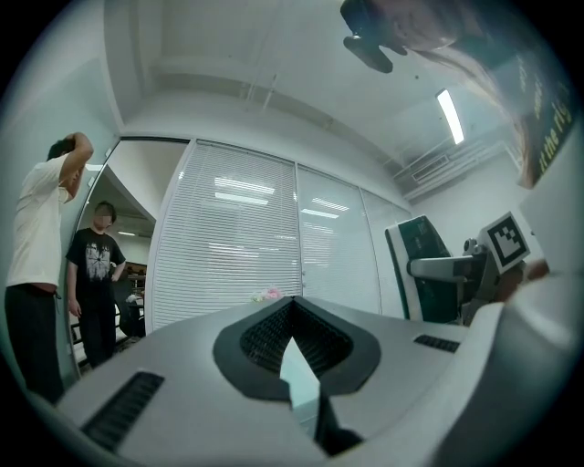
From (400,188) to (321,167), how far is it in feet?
9.477

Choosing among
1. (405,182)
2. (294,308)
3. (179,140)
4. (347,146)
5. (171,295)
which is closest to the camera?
(294,308)

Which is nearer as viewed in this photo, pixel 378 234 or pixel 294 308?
pixel 294 308

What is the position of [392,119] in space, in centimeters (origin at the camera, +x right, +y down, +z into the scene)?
(169.2, -189.5, 162.0)

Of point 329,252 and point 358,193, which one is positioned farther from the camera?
point 358,193

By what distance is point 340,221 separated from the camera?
1.520 m

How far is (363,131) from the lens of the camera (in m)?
1.954

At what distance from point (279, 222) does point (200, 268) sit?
71.4cm

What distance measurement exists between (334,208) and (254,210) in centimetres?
91.3

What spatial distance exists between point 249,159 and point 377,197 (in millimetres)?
2135

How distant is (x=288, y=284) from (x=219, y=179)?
3.453 ft

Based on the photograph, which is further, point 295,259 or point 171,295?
point 295,259

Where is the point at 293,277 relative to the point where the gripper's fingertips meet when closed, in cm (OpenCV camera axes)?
(-0.2, 32.5, 96.4)

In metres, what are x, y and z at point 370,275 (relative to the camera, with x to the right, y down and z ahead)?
(0.918, 0.535, 1.463)

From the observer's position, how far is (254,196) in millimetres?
1156

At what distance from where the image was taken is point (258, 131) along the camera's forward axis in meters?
1.393

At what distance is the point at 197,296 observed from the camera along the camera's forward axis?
0.738m

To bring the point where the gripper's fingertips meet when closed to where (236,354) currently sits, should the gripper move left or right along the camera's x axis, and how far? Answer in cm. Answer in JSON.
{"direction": "left", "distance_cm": 3.3}

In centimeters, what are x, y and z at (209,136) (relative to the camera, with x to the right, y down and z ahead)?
(-82.8, -94.5, 108.7)

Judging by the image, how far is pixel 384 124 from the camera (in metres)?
1.750

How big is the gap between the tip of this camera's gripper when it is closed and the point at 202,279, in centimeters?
94.9

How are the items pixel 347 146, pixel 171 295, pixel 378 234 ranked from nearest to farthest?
1. pixel 171 295
2. pixel 378 234
3. pixel 347 146

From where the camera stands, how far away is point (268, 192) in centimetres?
123.6

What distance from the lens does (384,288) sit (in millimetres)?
1522

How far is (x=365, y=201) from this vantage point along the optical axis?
192.4cm

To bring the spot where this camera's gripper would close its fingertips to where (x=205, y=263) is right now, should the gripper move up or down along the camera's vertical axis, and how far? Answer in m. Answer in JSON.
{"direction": "down", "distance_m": 0.166}

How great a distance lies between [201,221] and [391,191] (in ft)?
11.172
